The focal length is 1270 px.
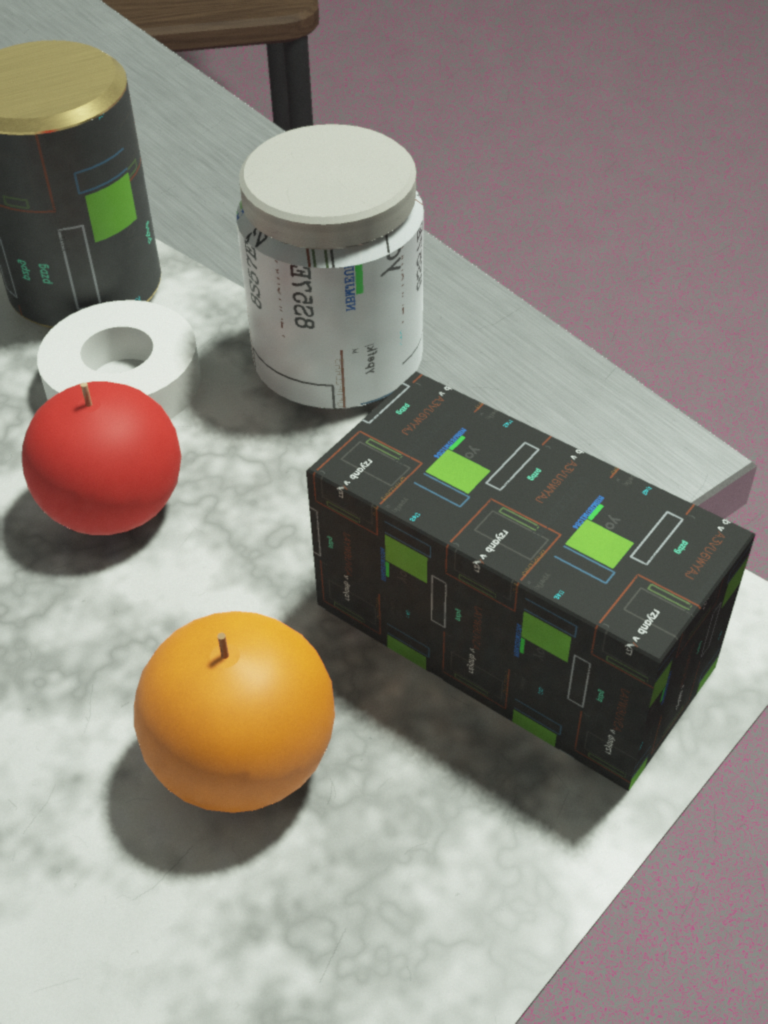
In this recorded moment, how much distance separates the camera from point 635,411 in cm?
55.6

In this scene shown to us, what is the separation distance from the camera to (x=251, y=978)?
1.261 ft

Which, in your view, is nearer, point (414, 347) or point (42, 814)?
point (42, 814)

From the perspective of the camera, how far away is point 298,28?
1377 mm

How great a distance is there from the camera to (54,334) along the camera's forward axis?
22.22 inches

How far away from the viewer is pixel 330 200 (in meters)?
0.489

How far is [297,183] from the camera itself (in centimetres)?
49.8

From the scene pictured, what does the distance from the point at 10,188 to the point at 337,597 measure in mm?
230

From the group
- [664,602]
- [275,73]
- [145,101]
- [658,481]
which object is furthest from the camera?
[275,73]

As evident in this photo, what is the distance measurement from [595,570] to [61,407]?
0.699 feet

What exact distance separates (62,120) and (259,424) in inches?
5.82

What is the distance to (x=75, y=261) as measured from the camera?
22.17 inches

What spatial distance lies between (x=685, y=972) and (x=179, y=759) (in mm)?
865

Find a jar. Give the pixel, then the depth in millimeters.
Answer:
(332, 264), 493 millimeters

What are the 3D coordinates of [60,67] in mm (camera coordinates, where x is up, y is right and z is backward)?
(190, -139, -543)

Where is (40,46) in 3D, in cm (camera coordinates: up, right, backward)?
(20.4, -15.1, -55.6)

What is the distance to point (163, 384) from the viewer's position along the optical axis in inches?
21.27

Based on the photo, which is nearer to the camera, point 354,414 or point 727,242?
point 354,414
